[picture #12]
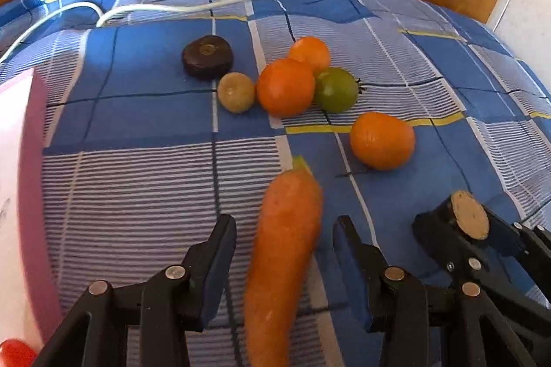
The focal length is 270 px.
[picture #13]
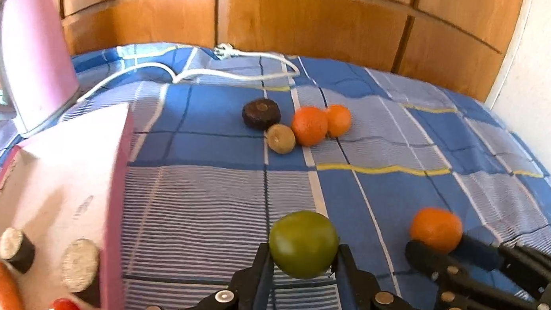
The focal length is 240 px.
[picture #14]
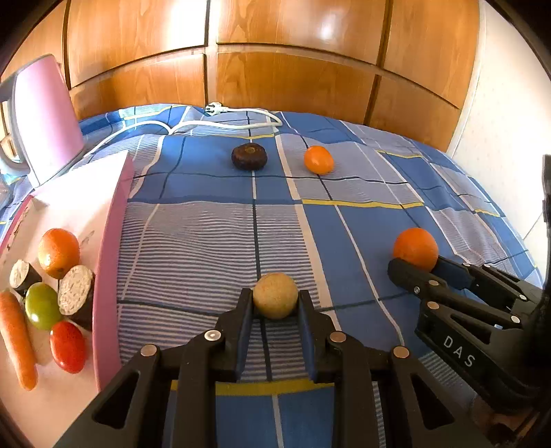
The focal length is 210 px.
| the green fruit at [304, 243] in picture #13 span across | 3.1 cm |
